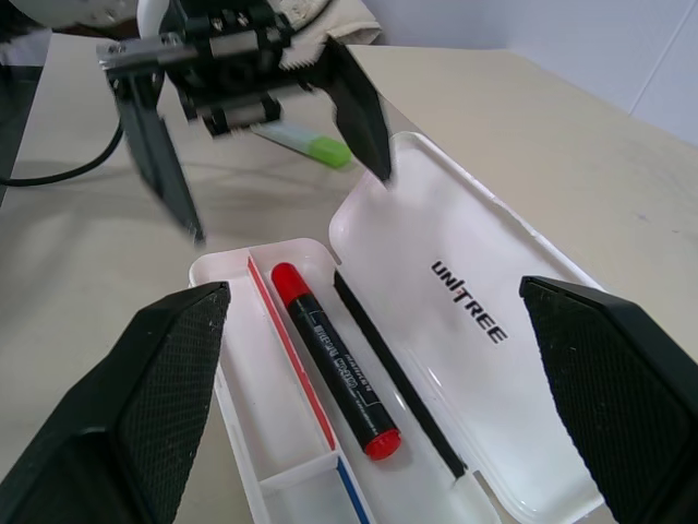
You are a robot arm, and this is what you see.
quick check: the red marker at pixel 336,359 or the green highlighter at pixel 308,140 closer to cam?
the red marker
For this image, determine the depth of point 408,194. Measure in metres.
about 0.223 metres
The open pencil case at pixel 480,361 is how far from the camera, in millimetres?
about 185 millimetres
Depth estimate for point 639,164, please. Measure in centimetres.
about 49.5 centimetres
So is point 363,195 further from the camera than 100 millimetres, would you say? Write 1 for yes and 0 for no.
1
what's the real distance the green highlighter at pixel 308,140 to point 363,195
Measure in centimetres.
about 17.8 centimetres
